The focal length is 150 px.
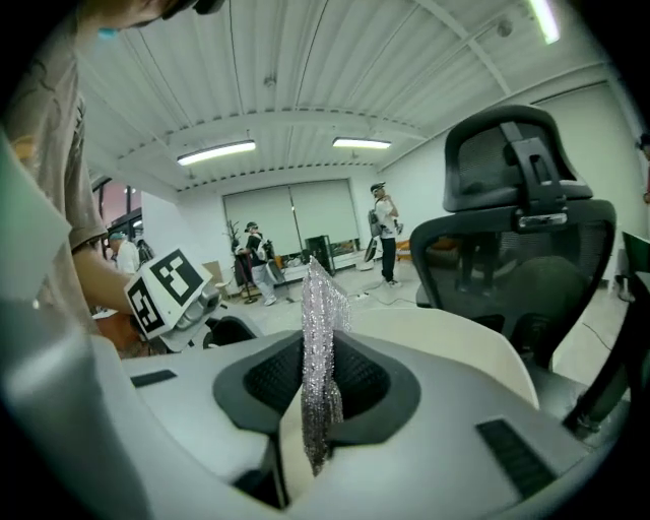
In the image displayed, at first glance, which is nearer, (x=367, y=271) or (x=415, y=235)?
(x=415, y=235)

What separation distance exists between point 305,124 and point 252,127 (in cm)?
74.4

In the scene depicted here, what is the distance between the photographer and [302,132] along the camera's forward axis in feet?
7.262

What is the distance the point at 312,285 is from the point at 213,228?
4.065 m

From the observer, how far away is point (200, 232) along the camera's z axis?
3049mm

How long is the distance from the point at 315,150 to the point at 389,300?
321.3 cm

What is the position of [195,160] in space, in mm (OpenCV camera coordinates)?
(-1887, -1397, 1642)

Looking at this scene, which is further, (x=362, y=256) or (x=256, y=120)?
(x=362, y=256)

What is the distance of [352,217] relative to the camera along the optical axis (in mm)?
4326

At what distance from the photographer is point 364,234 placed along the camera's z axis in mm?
4232

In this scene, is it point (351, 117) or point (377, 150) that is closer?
point (351, 117)

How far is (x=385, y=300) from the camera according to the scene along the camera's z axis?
6.646ft

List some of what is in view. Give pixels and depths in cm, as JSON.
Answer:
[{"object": "scrubber", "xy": [322, 346], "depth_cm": 8.8}]

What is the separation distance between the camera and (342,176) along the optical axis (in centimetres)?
392.3

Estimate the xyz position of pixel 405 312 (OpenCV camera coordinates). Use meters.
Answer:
(0.158, 0.109, 0.265)

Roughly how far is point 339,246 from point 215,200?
3418mm

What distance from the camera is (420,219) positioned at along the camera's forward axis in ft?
10.832

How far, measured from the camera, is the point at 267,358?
64 millimetres
